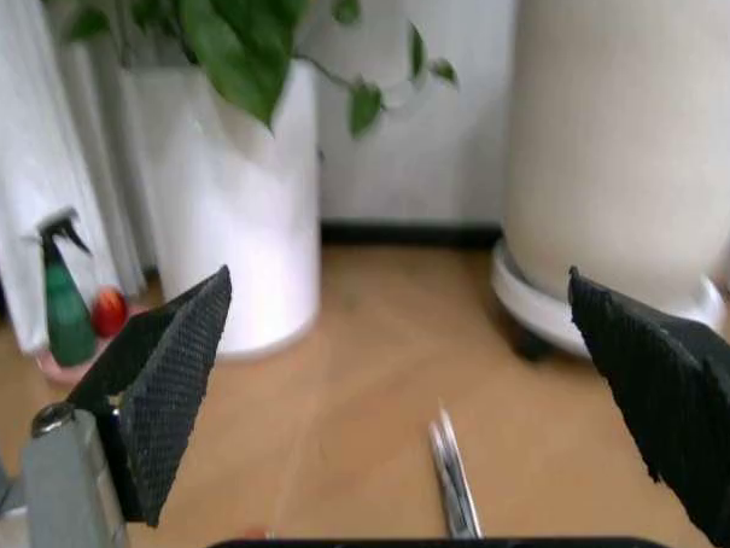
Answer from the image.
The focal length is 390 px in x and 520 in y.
which one closer to camera, pixel (377, 229) or the thin dark tube at (455, 479)? Return JSON. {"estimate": "thin dark tube at (455, 479)"}
Tell me the distance between the camera and pixel (434, 449). In millimetres, please. Return JSON. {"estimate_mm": 597}
Say the depth of pixel (219, 456). In millimetres, please. Return JSON. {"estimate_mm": 606}
Work out how far pixel (591, 216) is from the camera's viewpoint. In millimetres, please. Return JSON. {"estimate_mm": 628}
distance from camera to pixel (200, 449)? In millimetres, please. Return JSON. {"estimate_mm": 617}
How far is pixel (197, 488) from where the picture was taken? In millimetres, please. Return JSON. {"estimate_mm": 562}
Is pixel (51, 165) out past 2000mm from the camera? Return JSON. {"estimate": false}
